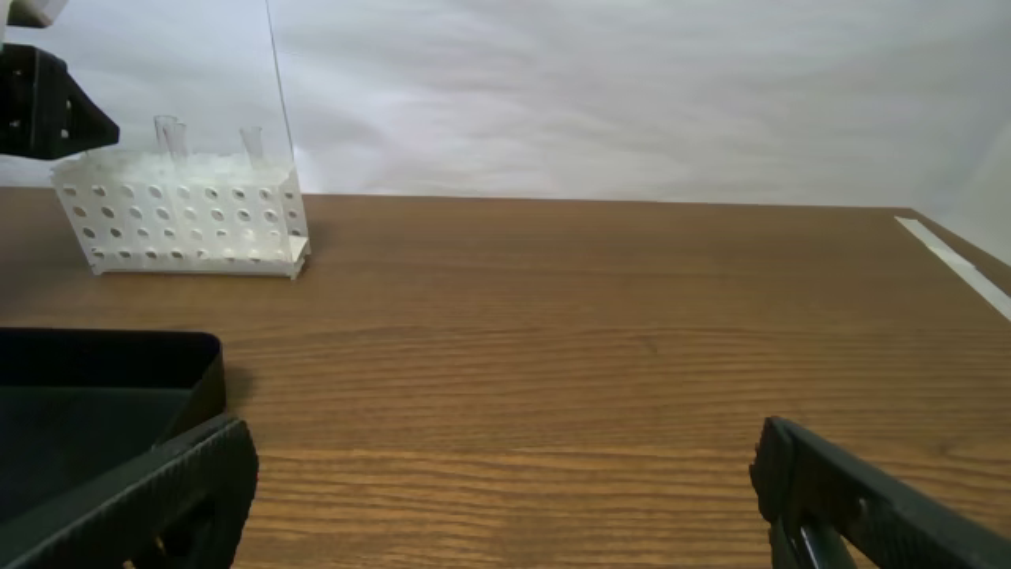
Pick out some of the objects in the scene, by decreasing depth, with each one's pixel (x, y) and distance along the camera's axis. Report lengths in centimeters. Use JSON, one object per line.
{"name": "white perforated basket", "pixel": [127, 211], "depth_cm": 42.8}
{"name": "black plastic bin", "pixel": [90, 419], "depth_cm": 31.2}

